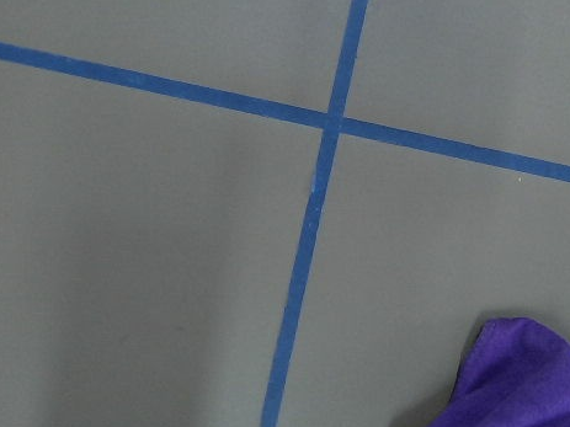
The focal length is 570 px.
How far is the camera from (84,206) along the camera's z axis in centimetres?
34.2

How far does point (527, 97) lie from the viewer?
345mm

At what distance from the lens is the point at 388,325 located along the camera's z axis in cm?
34.0

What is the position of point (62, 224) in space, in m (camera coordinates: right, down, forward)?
(-0.129, 0.006, 0.342)

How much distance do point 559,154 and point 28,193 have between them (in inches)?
12.62

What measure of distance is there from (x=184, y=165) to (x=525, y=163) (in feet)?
0.685

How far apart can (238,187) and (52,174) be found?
0.353ft

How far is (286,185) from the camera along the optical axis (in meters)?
0.343

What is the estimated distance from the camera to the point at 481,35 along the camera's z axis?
13.64 inches

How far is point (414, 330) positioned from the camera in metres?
0.340

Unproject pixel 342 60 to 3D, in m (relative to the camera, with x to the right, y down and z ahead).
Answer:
(0.035, -0.094, 0.346)

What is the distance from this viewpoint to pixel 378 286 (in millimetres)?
341

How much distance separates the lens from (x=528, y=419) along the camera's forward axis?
0.954 feet

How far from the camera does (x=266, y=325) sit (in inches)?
13.38

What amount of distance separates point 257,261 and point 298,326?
0.046m

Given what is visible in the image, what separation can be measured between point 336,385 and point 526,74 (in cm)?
22.5

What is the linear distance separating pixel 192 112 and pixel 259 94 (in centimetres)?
4.1

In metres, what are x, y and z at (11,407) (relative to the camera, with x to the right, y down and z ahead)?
(-0.155, 0.111, 0.338)
